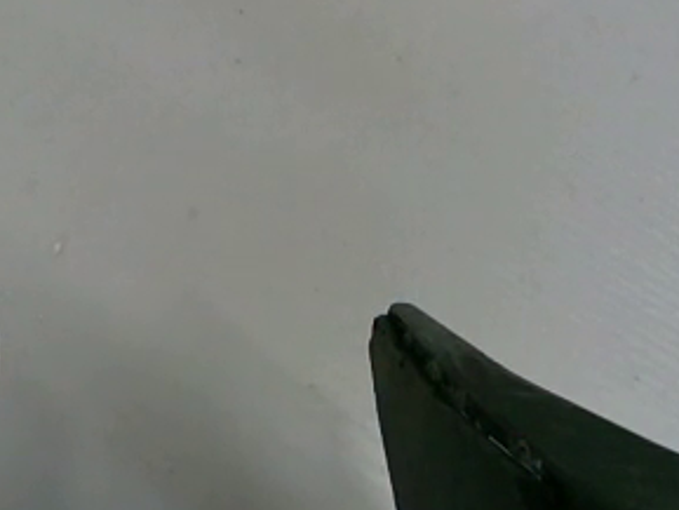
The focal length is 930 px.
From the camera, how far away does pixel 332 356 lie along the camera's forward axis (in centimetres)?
24.2

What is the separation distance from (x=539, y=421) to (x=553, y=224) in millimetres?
160

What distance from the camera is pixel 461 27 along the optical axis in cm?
27.0

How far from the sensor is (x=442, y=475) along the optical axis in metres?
0.114

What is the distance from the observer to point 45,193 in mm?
254

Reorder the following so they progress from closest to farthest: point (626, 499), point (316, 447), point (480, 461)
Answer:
1. point (626, 499)
2. point (480, 461)
3. point (316, 447)

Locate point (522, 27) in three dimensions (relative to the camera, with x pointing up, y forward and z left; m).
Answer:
(0.065, 0.270, -0.052)

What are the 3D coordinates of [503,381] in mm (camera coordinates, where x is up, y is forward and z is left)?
(-14, 112, -18)

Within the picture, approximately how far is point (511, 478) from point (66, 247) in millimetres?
184

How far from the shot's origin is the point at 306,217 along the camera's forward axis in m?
0.253

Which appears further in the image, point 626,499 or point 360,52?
point 360,52

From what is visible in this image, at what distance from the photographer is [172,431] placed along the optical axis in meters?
0.236

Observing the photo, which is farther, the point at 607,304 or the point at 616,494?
the point at 607,304

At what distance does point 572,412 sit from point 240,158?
0.551 feet

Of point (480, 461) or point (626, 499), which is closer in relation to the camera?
point (626, 499)

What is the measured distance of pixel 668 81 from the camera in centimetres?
26.6

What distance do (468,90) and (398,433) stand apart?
14.9 centimetres

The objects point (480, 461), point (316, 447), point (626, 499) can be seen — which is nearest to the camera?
point (626, 499)

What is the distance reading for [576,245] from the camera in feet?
0.827

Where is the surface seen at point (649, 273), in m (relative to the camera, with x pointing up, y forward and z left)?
(-0.004, 0.250, -0.077)

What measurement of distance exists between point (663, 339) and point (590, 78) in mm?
73

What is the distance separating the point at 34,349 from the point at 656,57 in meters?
0.189

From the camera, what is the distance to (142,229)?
251 millimetres
